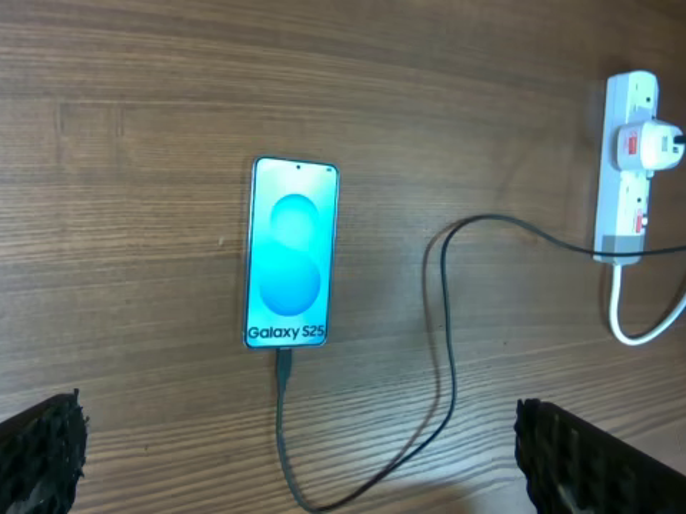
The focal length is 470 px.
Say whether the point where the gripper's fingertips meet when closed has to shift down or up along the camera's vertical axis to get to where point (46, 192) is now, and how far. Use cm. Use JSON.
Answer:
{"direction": "up", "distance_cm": 7.6}

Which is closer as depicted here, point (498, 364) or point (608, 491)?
point (608, 491)

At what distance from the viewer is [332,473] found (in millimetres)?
406

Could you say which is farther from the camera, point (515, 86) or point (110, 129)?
point (515, 86)

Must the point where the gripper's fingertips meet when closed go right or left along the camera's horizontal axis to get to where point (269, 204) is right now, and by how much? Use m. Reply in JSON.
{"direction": "left", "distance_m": 0.048}

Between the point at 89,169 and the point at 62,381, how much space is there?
144mm

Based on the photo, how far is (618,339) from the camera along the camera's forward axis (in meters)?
0.582

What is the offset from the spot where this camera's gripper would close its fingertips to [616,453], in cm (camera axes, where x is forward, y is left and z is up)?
(-2.2, -5.0, 0.4)

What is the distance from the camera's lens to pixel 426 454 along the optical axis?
455mm

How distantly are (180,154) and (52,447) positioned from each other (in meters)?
0.270

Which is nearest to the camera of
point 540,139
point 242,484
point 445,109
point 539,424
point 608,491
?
point 608,491

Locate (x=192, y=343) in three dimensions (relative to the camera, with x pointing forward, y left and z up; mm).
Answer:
(336, 112, -64)

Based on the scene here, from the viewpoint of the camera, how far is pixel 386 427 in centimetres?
42.9

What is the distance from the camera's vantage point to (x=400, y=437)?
0.438m

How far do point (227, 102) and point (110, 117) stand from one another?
81 mm

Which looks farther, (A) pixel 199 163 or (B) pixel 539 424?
(A) pixel 199 163

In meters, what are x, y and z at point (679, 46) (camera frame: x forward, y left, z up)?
(0.582, -0.403, 0.253)

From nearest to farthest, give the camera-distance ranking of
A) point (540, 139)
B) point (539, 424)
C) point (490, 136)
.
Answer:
1. point (539, 424)
2. point (490, 136)
3. point (540, 139)

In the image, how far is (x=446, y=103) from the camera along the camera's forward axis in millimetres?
425

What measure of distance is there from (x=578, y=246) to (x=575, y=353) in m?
0.123

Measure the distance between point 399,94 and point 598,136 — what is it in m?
0.265

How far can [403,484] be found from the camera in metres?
0.445

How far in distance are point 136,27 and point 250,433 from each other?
0.309 meters

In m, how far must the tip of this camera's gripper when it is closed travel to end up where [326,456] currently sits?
0.336

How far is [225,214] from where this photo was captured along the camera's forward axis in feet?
1.111

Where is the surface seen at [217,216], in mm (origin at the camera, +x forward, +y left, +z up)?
(336, 93, 30)

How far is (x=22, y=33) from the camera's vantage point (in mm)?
268
